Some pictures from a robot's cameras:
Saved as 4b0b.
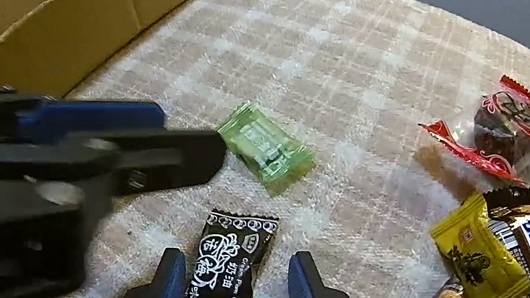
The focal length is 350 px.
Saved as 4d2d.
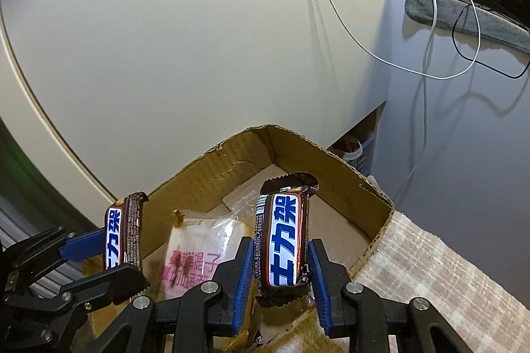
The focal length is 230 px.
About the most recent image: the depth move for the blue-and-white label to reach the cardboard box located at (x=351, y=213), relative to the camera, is farther
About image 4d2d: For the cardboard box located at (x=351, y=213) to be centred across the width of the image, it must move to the left.
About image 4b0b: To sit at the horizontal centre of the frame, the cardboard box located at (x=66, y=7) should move right.
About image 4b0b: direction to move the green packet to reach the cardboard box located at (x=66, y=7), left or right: left
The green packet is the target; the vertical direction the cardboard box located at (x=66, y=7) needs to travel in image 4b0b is down.
